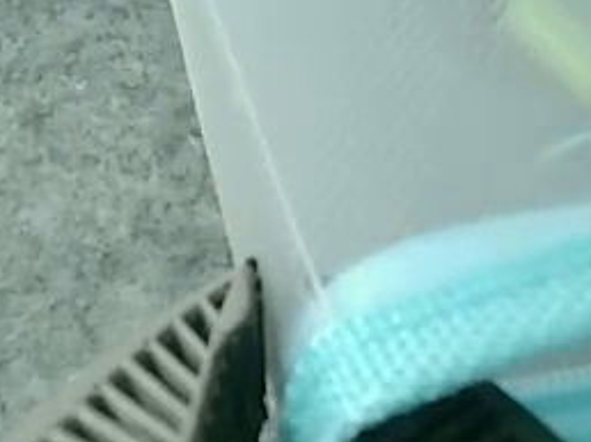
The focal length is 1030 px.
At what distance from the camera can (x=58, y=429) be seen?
0.100 meters

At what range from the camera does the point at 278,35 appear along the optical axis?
0.201m

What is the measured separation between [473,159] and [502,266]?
0.083 meters

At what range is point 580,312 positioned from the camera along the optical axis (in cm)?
10.5

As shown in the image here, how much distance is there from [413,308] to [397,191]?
8.0 centimetres

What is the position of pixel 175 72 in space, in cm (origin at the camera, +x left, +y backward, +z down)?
(2.5, -21.3, -3.1)

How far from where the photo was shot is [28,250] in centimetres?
20.2

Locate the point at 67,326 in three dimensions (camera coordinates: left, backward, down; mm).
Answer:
(42, -196, 19)

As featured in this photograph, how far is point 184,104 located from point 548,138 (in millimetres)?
73

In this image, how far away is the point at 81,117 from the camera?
0.694 feet

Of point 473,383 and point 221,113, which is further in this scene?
point 221,113

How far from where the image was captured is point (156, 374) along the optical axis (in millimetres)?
109

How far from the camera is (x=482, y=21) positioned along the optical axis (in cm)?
20.4

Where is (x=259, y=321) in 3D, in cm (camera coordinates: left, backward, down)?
(0.4, -12.6, 1.2)

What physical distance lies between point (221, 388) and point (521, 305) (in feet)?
0.104

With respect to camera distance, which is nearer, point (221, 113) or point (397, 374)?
point (397, 374)

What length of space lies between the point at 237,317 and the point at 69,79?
11.2 centimetres

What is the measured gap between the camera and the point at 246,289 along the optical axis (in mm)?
126

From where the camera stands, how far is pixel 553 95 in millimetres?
196
